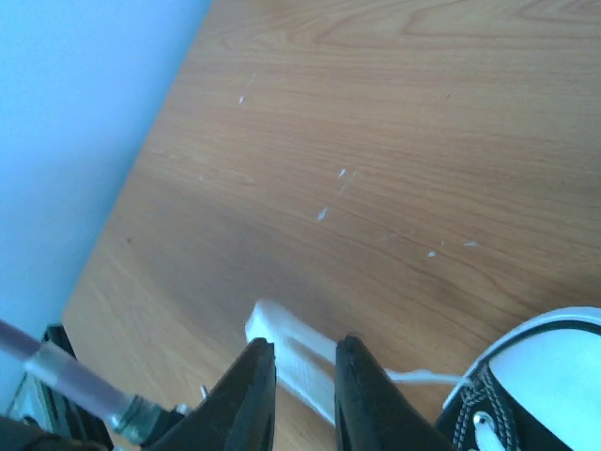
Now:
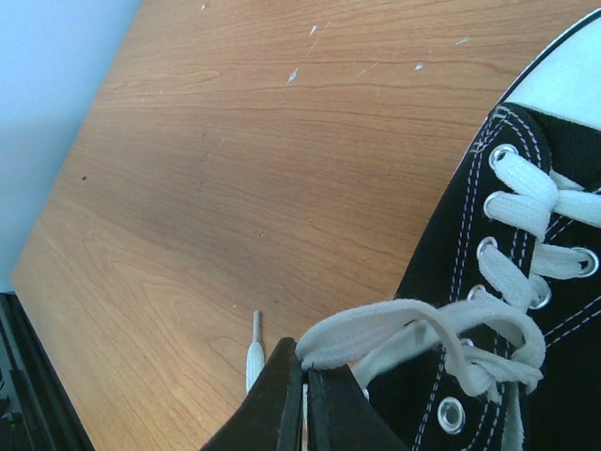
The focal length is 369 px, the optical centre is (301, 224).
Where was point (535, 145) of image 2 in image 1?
[507, 429]
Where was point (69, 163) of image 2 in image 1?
[115, 218]
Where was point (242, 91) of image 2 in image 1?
[276, 211]
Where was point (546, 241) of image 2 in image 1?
out of view
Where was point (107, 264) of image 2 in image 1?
[152, 340]
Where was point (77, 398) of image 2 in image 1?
out of view
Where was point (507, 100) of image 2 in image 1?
[493, 365]
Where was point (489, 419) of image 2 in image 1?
on the gripper
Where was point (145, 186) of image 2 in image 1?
[186, 274]
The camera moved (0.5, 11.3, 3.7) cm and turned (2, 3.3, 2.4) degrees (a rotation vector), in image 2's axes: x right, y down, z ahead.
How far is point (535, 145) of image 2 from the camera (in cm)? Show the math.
Same point in image 1: (507, 429)
Lens distortion: small
Corrected for the turn = (507, 429) rotated by (-2, -3.3, -2.4) degrees = (492, 431)
Shift in y = 431 − 145 = 286 px
Pixels from centre = 431 − 224 = 207 px
Depth = (focal length × move down − pixels from centre × move ahead) ÷ shift = (369 × 11.3 − 207 × 3.7) ÷ 286 = (4169.7 − 765.9) ÷ 286 = 3403.8 ÷ 286 = 11.9 cm
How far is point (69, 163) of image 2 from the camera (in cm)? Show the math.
Same point in image 1: (115, 218)
Lens distortion: small
Corrected for the turn = (115, 218) rotated by (-2, -3.3, -2.4) degrees = (88, 239)
Shift in y = 239 − 163 = 76 px
Pixels from centre = 239 − 224 = 15 px
Depth = (focal length × move down − pixels from centre × move ahead) ÷ shift = (369 × 11.3 − 15 × 3.7) ÷ 76 = (4169.7 − 55.5) ÷ 76 = 4114.2 ÷ 76 = 54.1 cm
